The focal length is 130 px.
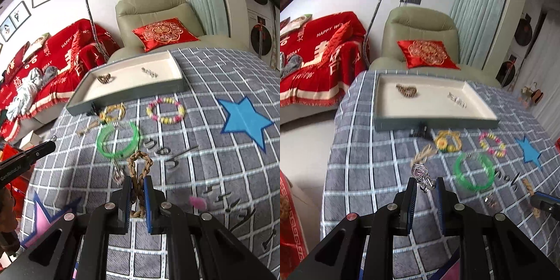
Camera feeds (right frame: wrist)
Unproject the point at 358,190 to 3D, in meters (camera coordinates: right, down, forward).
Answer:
(-0.088, 0.070, 0.164)

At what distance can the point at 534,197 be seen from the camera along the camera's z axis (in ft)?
0.40

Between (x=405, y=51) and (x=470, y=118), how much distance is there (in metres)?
0.92

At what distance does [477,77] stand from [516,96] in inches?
70.11

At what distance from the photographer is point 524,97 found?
1.77 metres

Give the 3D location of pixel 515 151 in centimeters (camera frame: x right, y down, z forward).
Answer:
(24.2, 2.6, 27.3)

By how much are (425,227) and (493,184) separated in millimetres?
143

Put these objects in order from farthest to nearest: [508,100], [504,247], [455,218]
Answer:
[508,100] > [455,218] > [504,247]

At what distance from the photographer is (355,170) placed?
18.2 cm

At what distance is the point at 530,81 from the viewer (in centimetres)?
158.8

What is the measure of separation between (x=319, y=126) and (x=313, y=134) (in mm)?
98

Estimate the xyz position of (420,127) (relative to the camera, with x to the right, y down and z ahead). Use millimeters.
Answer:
(0, -24, 242)

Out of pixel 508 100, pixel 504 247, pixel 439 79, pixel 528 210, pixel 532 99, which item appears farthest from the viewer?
pixel 532 99

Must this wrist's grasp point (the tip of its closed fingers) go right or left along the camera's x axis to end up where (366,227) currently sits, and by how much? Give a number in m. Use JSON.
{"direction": "left", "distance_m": 0.037}

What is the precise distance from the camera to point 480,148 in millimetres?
255

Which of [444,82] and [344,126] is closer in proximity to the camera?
[344,126]

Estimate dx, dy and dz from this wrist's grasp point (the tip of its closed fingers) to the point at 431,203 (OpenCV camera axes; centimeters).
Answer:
(0.9, 4.5, 4.1)

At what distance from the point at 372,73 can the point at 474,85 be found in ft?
1.37

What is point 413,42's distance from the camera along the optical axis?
87.3 centimetres

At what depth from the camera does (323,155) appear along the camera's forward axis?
0.77m

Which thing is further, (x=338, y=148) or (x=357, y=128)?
(x=357, y=128)

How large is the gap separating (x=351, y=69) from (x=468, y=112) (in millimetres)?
764

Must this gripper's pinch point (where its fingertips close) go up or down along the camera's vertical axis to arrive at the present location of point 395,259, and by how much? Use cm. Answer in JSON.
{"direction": "down", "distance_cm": 10.1}

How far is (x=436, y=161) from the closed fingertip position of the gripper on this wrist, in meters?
0.09

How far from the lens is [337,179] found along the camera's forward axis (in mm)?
163

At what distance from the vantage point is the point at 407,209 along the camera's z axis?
7.0 centimetres
